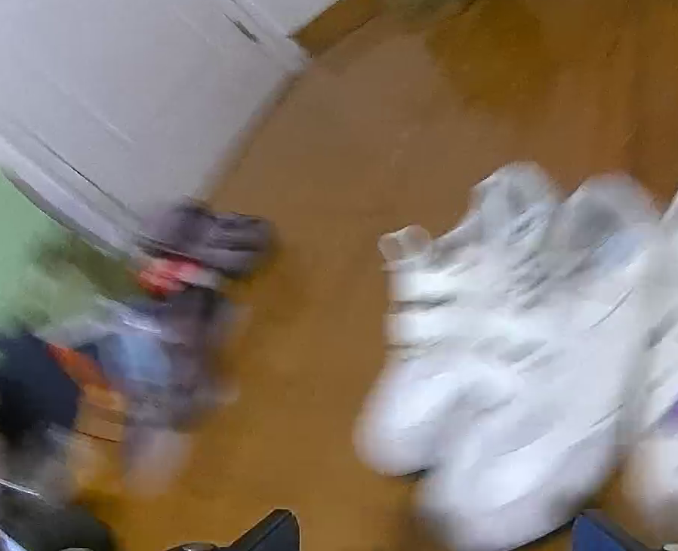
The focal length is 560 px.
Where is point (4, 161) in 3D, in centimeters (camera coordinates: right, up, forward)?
(-94.3, 35.9, 137.6)

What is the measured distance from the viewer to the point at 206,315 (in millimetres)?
943

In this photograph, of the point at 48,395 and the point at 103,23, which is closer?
the point at 48,395

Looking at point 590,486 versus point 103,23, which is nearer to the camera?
point 590,486

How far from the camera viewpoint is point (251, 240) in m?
0.961

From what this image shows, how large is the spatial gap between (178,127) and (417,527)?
150.8cm

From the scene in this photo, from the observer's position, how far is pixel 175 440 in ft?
2.860

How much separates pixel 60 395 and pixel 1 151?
843 mm

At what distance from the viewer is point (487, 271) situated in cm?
37.3

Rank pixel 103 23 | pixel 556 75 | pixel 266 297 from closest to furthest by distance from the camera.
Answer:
pixel 556 75, pixel 266 297, pixel 103 23

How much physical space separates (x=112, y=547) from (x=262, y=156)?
1073mm

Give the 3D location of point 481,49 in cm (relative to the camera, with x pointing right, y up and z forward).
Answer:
(23.0, 40.6, 92.2)

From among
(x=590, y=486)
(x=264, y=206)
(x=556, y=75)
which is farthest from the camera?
(x=264, y=206)

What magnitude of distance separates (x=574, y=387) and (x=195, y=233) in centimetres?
83.2

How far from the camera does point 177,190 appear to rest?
1.630m

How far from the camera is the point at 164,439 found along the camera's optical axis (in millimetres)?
904

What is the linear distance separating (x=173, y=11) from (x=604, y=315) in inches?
69.29

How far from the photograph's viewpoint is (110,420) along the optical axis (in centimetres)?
96.6

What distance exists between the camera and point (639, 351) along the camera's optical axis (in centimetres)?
27.7

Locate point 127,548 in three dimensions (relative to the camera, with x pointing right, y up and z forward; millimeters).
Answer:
(-362, -417, 800)

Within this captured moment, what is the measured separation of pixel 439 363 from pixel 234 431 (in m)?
0.433

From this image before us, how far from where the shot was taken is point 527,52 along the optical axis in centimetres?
78.2
